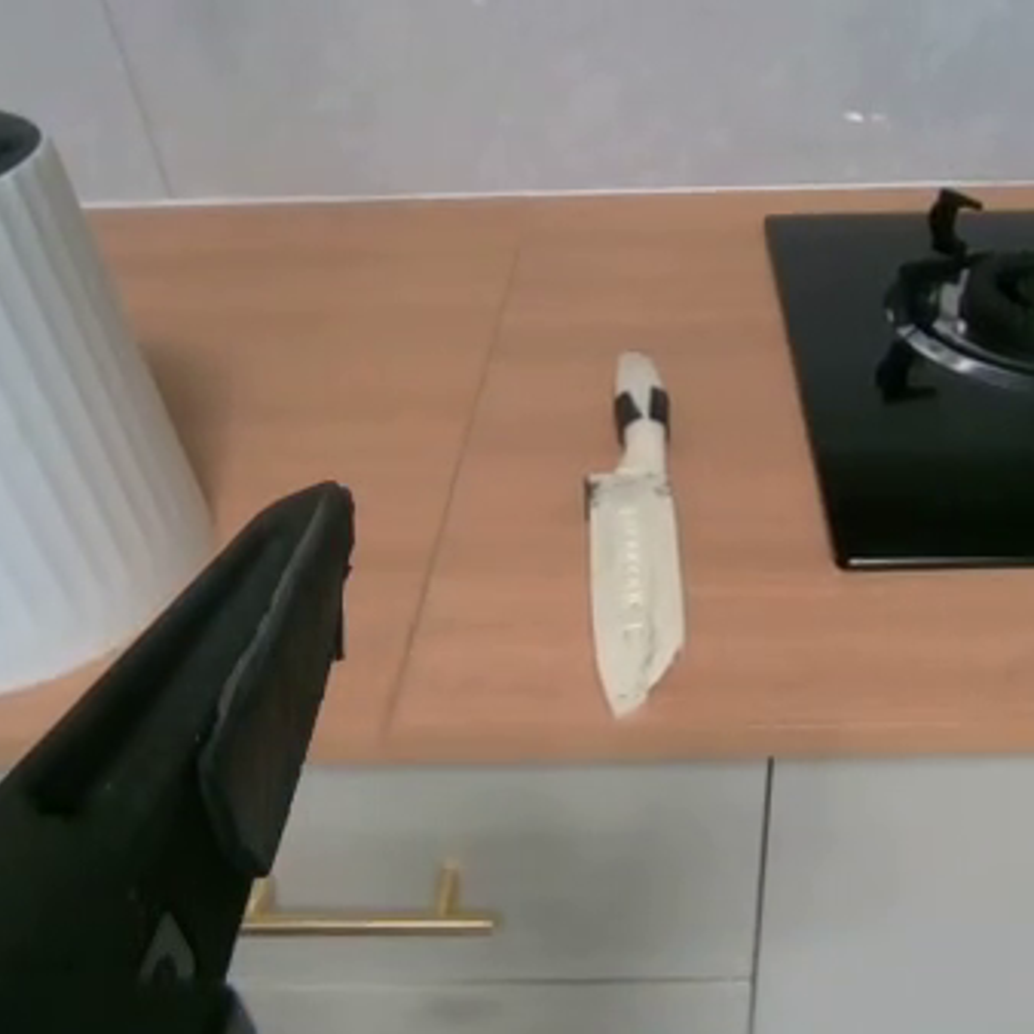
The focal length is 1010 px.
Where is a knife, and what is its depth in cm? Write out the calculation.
Location: (637, 552)
Edges: (590, 537), (678, 531)
Apparent size = sqrt((678 - 590)^2 + (537 - 531)^2) = 88 px
Physical size: about 4.3 cm
Depth = focal length * physical size / apparent size = 1010 * 4.3 / 88 = 49.4 cm
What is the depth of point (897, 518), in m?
0.516
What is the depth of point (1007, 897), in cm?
54.7
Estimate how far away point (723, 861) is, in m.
0.501
